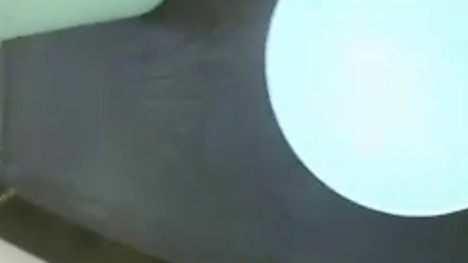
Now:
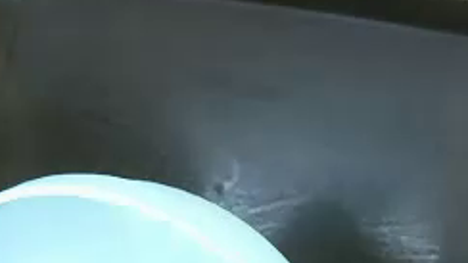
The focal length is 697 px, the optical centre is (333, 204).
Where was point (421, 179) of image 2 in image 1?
out of view
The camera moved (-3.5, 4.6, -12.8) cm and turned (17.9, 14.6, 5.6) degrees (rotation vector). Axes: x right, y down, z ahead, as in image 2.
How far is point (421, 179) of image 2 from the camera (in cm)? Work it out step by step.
In image 1: out of view, so can't triangulate
Depth by eye ≈ 43.2 cm
